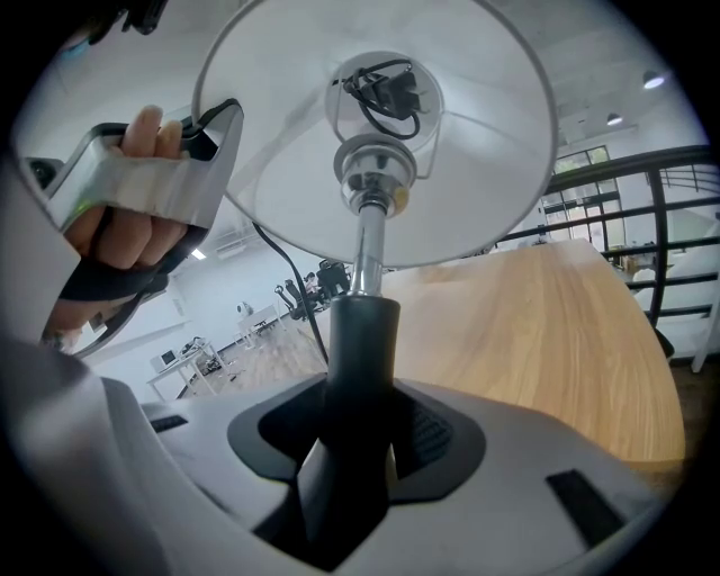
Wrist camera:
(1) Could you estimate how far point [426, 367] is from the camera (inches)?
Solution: 11.7 inches
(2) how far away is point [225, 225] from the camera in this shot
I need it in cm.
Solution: 429.0 centimetres
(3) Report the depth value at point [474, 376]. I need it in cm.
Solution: 22.7 centimetres
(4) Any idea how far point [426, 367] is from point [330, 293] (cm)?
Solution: 290.1 centimetres
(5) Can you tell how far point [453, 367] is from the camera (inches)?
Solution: 10.5 inches
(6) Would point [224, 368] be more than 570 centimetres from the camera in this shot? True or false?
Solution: False
